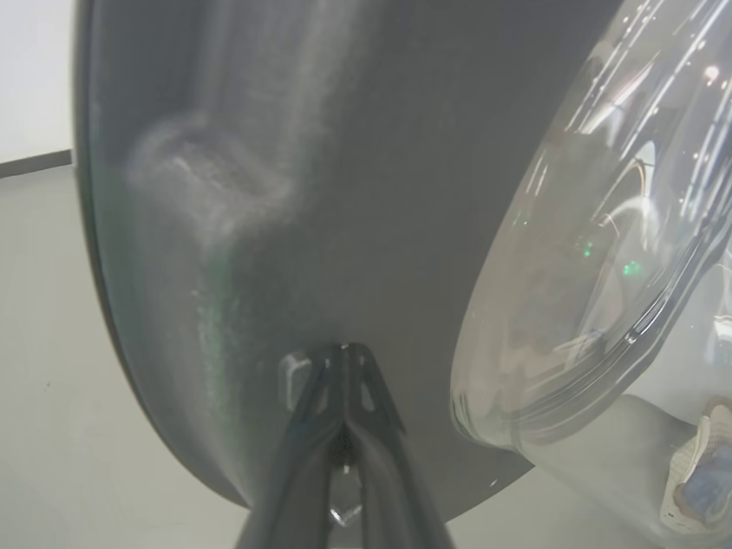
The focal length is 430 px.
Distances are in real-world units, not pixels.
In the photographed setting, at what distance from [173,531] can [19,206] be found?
0.96 metres

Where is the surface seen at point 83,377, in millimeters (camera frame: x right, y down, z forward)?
(-463, 169, 688)

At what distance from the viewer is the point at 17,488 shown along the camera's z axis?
555 mm

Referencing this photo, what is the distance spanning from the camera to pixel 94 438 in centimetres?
61.0

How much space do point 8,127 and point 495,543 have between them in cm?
149.3

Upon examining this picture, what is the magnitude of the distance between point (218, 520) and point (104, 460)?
0.649ft

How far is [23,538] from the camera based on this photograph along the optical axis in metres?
0.51

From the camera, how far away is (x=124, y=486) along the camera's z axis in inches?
22.11

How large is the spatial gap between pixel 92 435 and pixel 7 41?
1049mm

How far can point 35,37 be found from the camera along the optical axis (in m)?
1.04

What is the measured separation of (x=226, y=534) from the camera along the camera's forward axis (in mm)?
517

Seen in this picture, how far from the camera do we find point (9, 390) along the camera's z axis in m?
0.67

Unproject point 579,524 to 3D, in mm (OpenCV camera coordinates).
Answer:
(256, 300, 515)

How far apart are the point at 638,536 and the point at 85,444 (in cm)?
73.5

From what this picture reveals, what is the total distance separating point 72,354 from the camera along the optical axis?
723 mm

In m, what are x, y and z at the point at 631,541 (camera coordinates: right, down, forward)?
(0.310, 0.313, 0.498)

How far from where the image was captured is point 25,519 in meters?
0.53
